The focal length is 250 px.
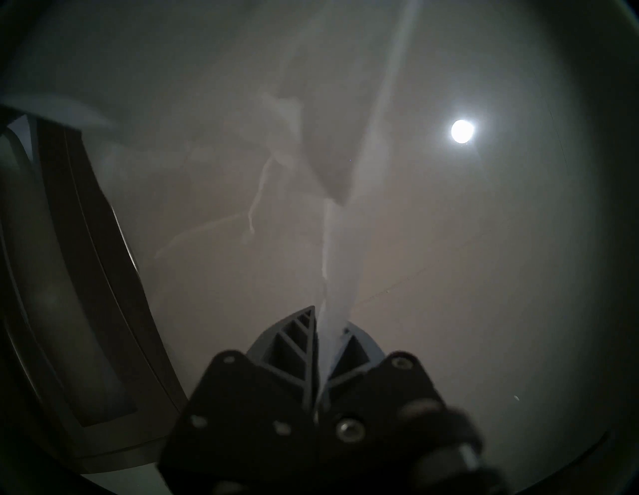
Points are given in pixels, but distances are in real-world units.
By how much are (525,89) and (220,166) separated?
1.725 ft

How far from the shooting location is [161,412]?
0.618ft

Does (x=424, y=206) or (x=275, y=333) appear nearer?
(x=275, y=333)

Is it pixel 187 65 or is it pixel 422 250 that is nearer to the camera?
pixel 187 65

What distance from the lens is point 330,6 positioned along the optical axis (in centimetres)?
23.7

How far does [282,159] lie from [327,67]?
0.380 feet

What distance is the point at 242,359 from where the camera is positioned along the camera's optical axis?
66 millimetres

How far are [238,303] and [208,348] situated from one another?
48mm

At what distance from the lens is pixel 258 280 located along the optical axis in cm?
22.1

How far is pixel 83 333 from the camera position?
18.0cm

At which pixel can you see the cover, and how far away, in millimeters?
[334,242], 242 millimeters

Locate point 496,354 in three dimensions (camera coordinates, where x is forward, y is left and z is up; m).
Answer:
(0.316, -0.268, -0.162)

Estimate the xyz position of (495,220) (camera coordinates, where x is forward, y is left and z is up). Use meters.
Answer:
(0.308, -0.248, 0.035)

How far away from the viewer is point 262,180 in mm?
221

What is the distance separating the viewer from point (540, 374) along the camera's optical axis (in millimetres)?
362

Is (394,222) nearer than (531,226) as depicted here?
Yes

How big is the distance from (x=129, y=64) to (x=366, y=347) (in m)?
0.300

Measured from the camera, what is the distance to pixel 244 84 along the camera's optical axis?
21.4 cm
